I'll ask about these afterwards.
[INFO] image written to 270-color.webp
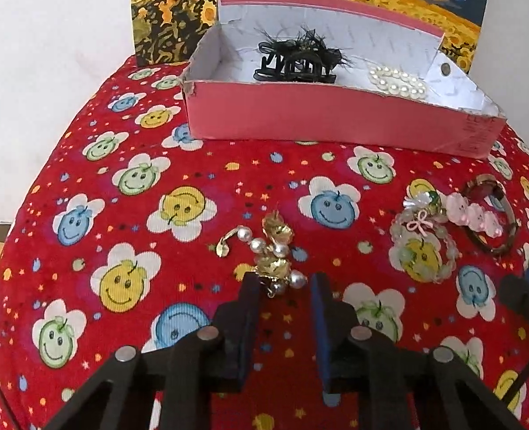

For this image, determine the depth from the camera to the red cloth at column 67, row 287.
Approximately 11.9 cm.
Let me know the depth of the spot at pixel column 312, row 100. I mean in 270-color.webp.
16.0 cm or so.
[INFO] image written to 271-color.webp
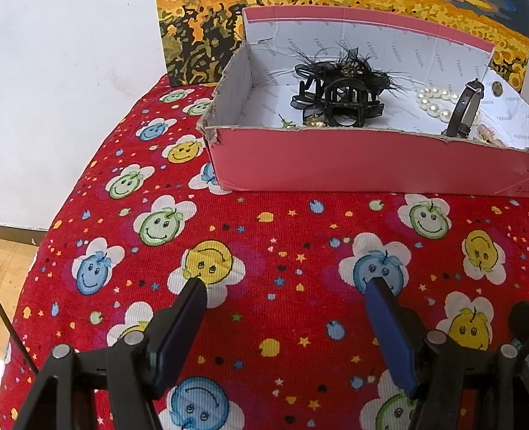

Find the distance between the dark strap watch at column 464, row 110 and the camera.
The dark strap watch at column 464, row 110 sits about 13.7 cm away.
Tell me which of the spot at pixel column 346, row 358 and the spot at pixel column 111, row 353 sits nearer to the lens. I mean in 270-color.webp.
The spot at pixel column 346, row 358 is closest.
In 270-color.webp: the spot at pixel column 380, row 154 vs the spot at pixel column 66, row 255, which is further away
That would be the spot at pixel column 380, row 154.
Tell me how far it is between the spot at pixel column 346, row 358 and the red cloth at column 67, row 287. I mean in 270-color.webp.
14.4 cm or so.
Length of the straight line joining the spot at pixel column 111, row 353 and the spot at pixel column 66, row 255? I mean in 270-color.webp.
The distance is about 6.7 cm.
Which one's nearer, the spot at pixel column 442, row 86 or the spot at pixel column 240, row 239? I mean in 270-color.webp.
Looks like the spot at pixel column 240, row 239.
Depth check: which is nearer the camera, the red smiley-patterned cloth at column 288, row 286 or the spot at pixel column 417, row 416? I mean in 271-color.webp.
The spot at pixel column 417, row 416, by the look of it.
